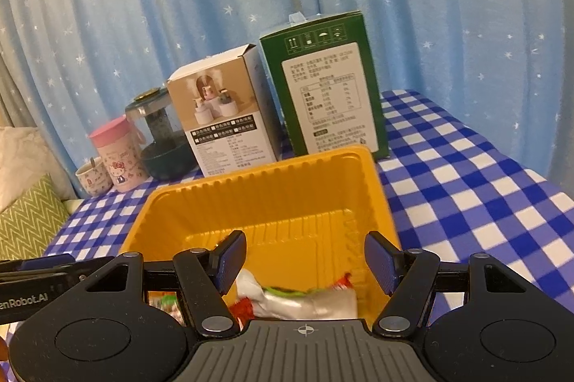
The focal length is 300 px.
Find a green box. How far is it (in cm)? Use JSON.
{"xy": [320, 63], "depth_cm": 34.4}
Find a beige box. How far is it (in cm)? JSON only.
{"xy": [221, 99], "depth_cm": 43.8}
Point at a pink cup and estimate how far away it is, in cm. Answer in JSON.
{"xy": [114, 142], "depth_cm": 51.4}
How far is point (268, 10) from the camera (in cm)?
55.0
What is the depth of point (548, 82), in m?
0.598
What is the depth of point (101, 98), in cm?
82.5
